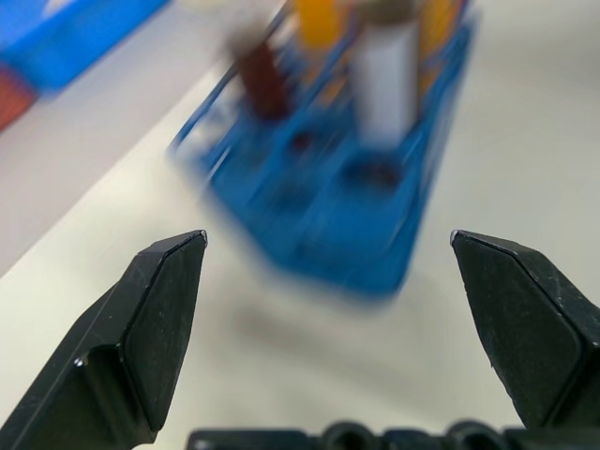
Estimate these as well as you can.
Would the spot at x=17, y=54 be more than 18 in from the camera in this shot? No
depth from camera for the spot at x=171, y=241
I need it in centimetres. I'd estimate 8.9 cm.
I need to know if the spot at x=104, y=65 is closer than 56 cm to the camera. Yes
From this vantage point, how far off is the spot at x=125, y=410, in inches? Its depth is about 2.5 in.
